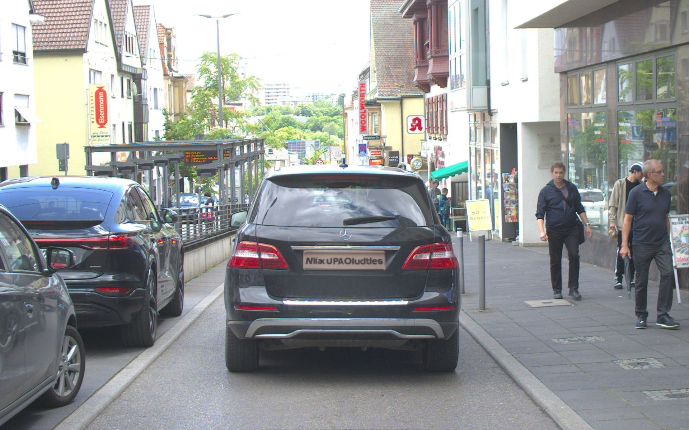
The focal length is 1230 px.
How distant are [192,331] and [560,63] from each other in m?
15.3

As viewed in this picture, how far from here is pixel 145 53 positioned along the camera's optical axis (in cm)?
7691

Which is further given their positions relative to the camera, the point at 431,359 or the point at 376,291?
the point at 431,359

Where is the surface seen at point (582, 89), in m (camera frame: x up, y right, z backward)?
(2.23, 4.45, -22.77)

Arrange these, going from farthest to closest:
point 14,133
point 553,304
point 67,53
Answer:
point 67,53
point 14,133
point 553,304

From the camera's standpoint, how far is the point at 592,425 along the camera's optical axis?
25.7 feet

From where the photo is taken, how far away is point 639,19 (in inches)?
701

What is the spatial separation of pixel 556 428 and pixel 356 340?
6.25ft

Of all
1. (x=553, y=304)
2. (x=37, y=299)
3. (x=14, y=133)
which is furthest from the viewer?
(x=14, y=133)

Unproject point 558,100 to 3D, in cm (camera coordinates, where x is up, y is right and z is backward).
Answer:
(235, 464, -2631)

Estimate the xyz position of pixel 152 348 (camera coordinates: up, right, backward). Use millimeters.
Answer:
(-1284, -1769, -11483)

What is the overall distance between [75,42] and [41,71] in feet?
38.9

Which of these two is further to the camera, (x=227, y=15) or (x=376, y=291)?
(x=227, y=15)

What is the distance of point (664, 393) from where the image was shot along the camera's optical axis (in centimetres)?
881

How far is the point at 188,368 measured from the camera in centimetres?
1039

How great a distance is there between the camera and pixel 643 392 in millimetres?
9027

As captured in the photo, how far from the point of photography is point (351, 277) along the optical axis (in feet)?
30.6

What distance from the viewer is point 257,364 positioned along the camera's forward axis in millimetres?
9825

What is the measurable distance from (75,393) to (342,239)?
2.26 meters

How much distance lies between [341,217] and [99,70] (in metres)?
54.4

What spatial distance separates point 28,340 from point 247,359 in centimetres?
316

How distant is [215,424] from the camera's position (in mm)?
7955

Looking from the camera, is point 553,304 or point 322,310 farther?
point 553,304
